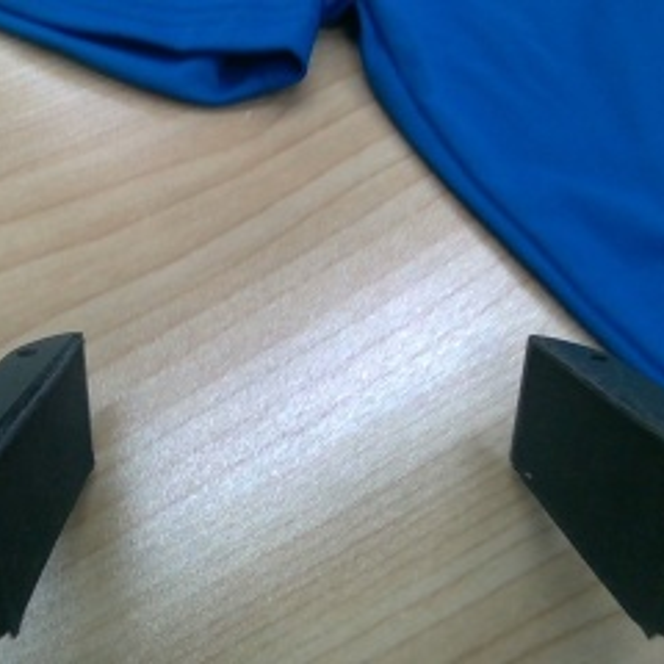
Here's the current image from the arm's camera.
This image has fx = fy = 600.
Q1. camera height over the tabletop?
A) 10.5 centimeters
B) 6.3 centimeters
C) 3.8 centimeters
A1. A)

